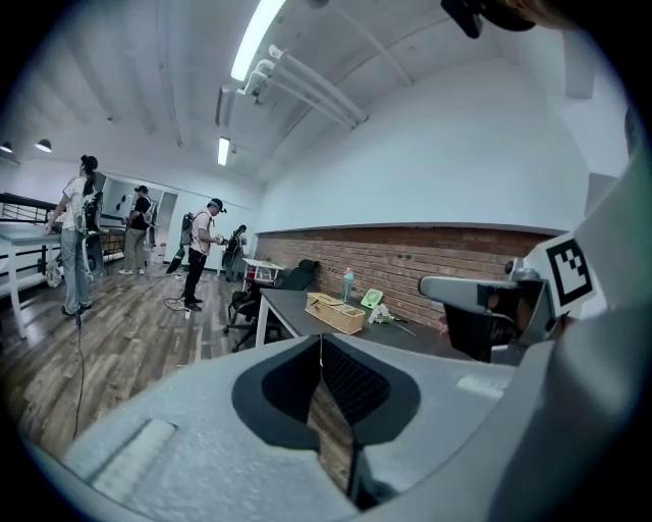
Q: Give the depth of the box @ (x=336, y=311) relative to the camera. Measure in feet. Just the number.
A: 2.3
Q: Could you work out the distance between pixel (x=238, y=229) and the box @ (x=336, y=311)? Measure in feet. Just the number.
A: 13.4
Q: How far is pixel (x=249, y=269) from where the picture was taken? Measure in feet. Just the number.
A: 10.9
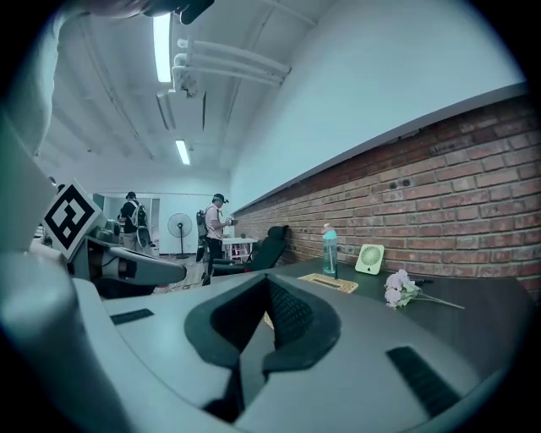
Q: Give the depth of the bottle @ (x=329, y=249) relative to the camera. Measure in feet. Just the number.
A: 2.1
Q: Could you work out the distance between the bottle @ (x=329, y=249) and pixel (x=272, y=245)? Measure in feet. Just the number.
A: 2.5
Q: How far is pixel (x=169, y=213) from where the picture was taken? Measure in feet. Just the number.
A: 12.7
